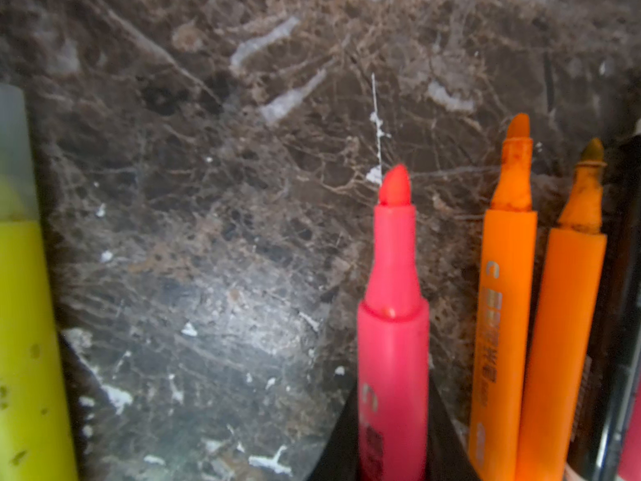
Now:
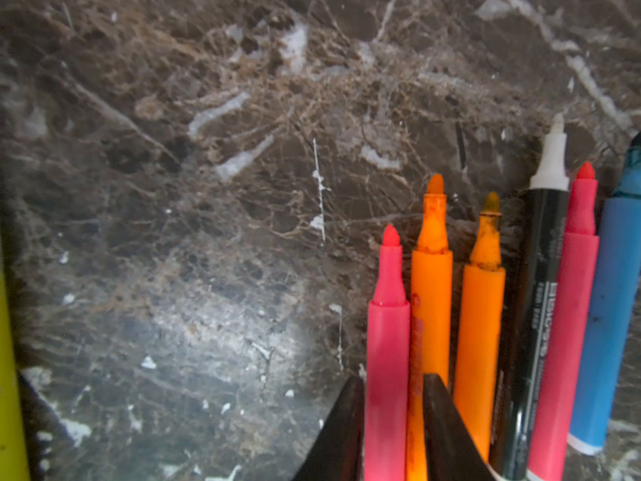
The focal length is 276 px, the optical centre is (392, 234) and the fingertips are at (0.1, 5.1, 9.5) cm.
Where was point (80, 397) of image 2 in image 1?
[121, 362]
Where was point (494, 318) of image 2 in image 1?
[589, 292]
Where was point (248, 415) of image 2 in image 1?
[294, 392]
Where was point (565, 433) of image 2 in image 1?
out of view
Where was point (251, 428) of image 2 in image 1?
[298, 406]
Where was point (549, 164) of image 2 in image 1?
out of view
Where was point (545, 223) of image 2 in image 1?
out of view
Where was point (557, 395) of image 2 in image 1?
out of view
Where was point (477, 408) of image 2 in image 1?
[558, 397]
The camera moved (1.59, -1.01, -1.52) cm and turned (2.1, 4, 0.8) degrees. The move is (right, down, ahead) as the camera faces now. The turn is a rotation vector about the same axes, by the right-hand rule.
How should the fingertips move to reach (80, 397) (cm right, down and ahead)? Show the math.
Match in image 1: (121, 362)
Lens distortion: small
Corrected for the turn = (121, 362) rotated by (-2.1, -4, -0.8) degrees = (77, 389)
Parallax in y = 389 - 397 = -8 px, too small to triangulate
Depth ≈ 9.9 cm
Right of the camera ≈ -11.3 cm
Down from the camera ≈ 5.5 cm
From the fingertips = (right, down, depth) - fingertips = (-11.3, 5.5, 9.9) - (0.1, 5.1, 9.5) = (-11.4, 0.4, 0.4) cm
Is that point where the fingertips would close? no
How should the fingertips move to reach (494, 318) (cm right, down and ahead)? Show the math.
Match in image 1: (589, 292)
Lens distortion: small
Corrected for the turn = (589, 292) rotated by (-2.1, -4, -0.8) degrees = (563, 297)
Parallax in x = 563 - 494 = 69 px
Pixels from centre = 563 - 392 = 171 px
Depth = (focal length * move right - pixels from centre * move ahead) / parallax = (276 * 1.59 - 171 * (-1.52)) / 69 = (438.84 - (-259.92)) / 69 = 698.76 / 69 = 10.1 cm
Right of the camera ≈ 3.7 cm
Down from the camera ≈ 2.9 cm
From the fingertips = (right, down, depth) - fingertips = (3.7, 2.9, 10.1) - (0.1, 5.1, 9.5) = (3.6, -2.2, 0.6) cm
Is that point where the fingertips would close? no
